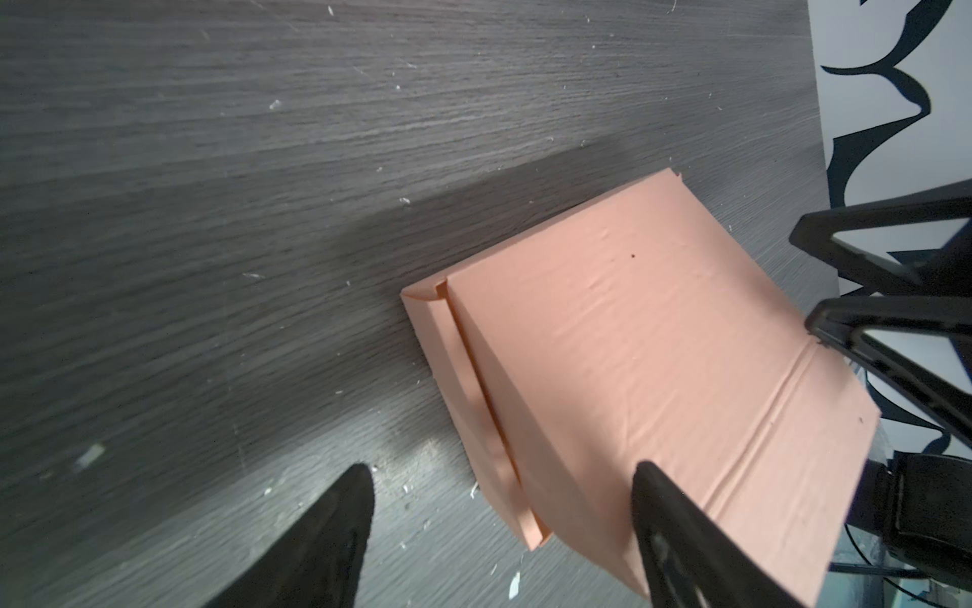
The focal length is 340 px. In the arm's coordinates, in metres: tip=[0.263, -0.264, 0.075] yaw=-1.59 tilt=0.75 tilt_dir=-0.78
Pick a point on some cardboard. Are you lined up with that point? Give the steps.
Cardboard: at (615, 345)
Spot straight below the gripper: (415, 423)
Gap right in the image ≈ 0.046 m
Gap up in the image ≈ 0.034 m
Image right, in the arm's axes = (cos(yaw), sin(yaw)) = (cos(-1.59), sin(-1.59)) = (-0.019, -1.000)
Image up, in the arm's axes = (-sin(yaw), cos(yaw)) = (1.000, -0.019)
Move = gap right × image right + gap up × image up = 0.046 × (-0.019, -1.000) + 0.034 × (1.000, -0.019) = (0.033, -0.047) m
Goal = tip + move = (0.263, -0.264) + (0.033, -0.047) = (0.296, -0.311) m
Length of the move = √(0.033² + (-0.047)²) = 0.057 m
Lined up (within 0.02 m)? 0.057 ≥ 0.02, so no
